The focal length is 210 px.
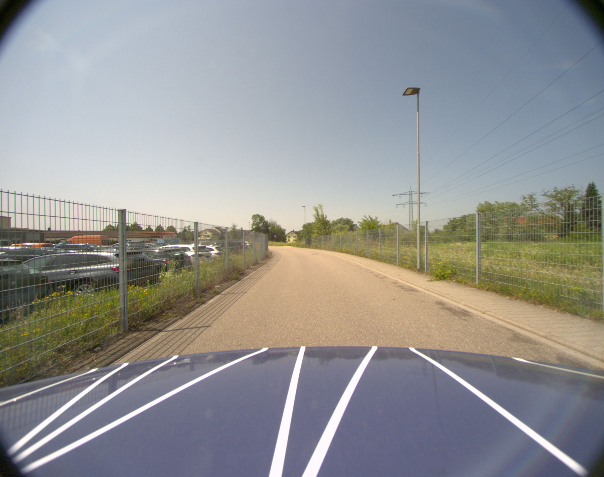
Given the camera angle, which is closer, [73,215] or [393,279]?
[73,215]

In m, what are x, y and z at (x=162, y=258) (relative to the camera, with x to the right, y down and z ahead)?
(-3.05, 0.39, 4.59)

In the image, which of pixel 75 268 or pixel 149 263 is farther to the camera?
pixel 149 263

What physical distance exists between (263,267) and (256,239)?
6.64 ft

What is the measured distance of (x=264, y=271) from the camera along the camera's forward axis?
1132 centimetres

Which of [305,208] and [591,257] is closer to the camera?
[591,257]

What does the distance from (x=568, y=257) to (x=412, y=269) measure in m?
9.81

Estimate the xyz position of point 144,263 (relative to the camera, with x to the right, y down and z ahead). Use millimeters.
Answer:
(-3075, 438, 4098)

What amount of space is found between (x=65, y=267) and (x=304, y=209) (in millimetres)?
37412

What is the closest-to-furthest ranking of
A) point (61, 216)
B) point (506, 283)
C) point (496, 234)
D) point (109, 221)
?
1. point (61, 216)
2. point (109, 221)
3. point (506, 283)
4. point (496, 234)

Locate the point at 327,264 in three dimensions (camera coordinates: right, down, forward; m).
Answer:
(1.56, 1.50, 13.32)

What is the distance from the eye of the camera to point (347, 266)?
12256mm

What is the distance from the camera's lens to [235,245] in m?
9.63

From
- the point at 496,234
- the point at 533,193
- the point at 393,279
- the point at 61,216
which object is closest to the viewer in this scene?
the point at 61,216

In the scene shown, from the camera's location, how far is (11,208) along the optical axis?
2.26 m

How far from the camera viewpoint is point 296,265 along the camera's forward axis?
1344cm

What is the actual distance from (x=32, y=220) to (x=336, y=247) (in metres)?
24.0

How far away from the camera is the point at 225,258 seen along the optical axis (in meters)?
8.74

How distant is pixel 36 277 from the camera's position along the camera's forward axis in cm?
246

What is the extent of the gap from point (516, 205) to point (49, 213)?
51.9 m

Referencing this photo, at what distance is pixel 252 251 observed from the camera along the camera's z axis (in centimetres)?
1284

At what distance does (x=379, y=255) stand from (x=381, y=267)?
311 cm

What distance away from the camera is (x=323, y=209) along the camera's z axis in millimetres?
34436
